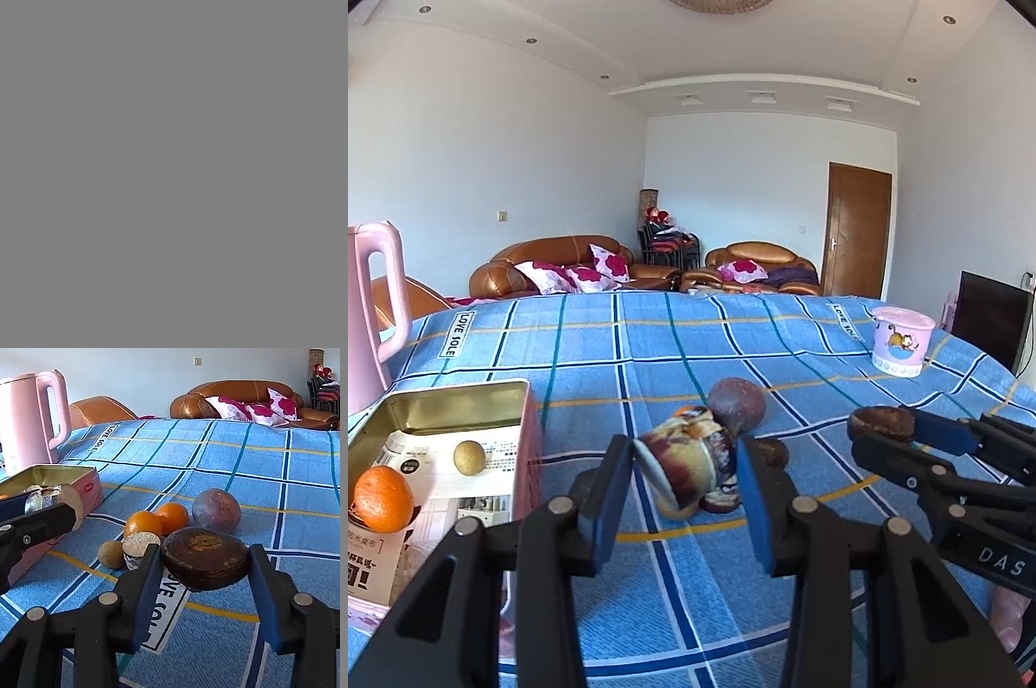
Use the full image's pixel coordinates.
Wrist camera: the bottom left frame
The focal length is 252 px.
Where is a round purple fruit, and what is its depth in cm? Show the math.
Location: (216, 511)
Edges: (193, 503), (240, 516)
Size in the image = sqrt((240 - 193)**2 + (516 - 503)**2) = 49 px
Real size ~ 4.8 cm
Distance from the camera = focal length * real size / size in the image = 252 * 4.8 / 49 = 24.7 cm
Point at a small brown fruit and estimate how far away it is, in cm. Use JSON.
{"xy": [111, 554], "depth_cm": 20.0}
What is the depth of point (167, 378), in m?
2.562
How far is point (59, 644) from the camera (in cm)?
6.0
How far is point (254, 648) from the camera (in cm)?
13.5
